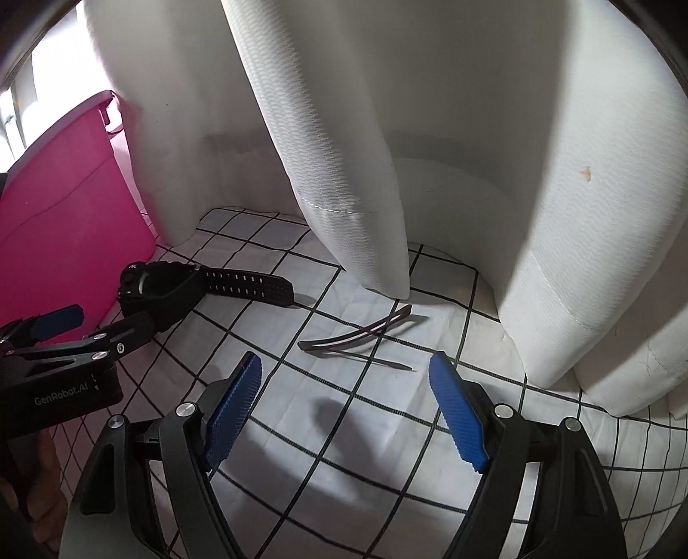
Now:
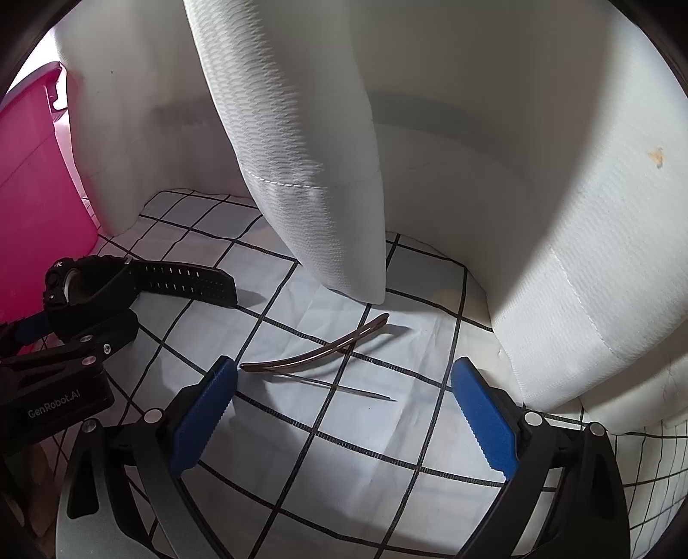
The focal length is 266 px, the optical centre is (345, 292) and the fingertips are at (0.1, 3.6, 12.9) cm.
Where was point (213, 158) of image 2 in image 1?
[265, 183]
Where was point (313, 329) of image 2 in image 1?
[354, 318]
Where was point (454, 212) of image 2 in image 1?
[463, 226]
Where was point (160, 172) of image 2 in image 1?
[213, 192]
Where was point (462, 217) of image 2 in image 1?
[470, 229]
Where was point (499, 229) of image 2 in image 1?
[497, 238]
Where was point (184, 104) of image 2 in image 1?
[235, 135]
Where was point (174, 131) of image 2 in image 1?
[226, 157]
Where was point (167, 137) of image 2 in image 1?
[219, 162]
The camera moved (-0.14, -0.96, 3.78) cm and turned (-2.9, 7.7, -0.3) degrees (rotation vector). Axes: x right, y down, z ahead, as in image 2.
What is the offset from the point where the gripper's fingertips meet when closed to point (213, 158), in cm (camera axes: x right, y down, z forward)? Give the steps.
In image 1: (265, 183)
Lens distortion: too large to triangulate
Depth by eye: about 16.6 cm
Right of the camera: about -10.1 cm
Down from the camera: about -10.2 cm
Offset = (right, down, depth) - fingertips = (-10.1, -10.2, 16.6) - (0.1, 3.6, 12.9) = (-10.2, -13.8, 3.7) cm
Would the fingertips close on that exact spot? no
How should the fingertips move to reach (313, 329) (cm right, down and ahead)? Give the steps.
In image 1: (354, 318)
Lens distortion: small
Without the rotation = (354, 318) rotated by (2.9, -7.7, 0.3) degrees = (318, 304)
Parallax in y = 304 - 329 = -25 px
Pixels from centre = 304 - 292 = 12 px
Depth = (focal length * move down - pixels from centre * move ahead) / parallax = (266 * (-0.96) - 12 * 3.78) / (-25) = (-255.36 - 45.36) / (-25) = -300.72 / (-25) = 12.0 cm
Right of the camera = (x - centre x) * depth / focal length = (313 - 345) * 12.0 / 266 = -1.4 cm
Down from the camera = (y - centre y) * depth / focal length = (329 - 292) * 12.0 / 266 = 1.7 cm
Offset = (right, down, depth) - fingertips = (-1.4, 1.7, 12.0) - (0.1, 3.6, 12.9) = (-1.5, -1.9, -0.9) cm
Would the fingertips close on that exact spot? no
